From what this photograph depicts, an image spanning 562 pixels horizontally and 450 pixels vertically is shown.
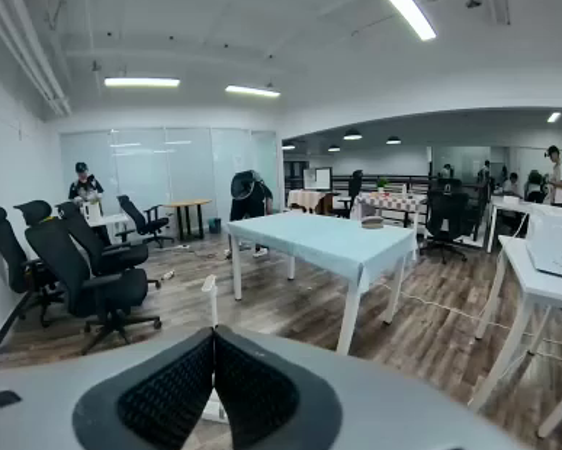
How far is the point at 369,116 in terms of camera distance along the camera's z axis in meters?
3.940

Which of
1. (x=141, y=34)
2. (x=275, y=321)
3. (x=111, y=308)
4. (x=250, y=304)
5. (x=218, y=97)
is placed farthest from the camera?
(x=218, y=97)

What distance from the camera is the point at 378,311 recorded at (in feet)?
6.107

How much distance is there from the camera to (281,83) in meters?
4.878

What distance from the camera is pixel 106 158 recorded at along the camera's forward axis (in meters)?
3.214

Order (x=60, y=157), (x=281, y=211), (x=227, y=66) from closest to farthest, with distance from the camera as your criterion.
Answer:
(x=60, y=157), (x=227, y=66), (x=281, y=211)

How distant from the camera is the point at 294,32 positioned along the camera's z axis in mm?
3154

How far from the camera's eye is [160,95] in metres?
3.649

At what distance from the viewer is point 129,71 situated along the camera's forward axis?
301.5 centimetres

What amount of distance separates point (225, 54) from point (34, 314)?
16.437 feet

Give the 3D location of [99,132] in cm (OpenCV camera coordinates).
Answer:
(-333.8, -182.6, 304.5)

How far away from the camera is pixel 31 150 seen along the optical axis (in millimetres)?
1778

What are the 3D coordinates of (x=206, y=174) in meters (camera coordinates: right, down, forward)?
(-1.600, -1.124, 4.585)

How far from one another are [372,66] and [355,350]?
4.382 meters

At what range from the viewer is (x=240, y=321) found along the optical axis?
1.683 m

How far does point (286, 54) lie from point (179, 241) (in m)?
4.323

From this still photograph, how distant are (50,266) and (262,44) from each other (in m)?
4.607

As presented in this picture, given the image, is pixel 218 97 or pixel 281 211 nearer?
pixel 218 97

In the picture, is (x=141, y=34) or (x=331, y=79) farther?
(x=331, y=79)

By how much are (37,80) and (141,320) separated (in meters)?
3.352

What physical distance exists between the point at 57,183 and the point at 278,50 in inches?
197.48

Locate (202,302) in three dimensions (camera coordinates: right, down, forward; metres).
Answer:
(-0.706, 0.740, 1.898)
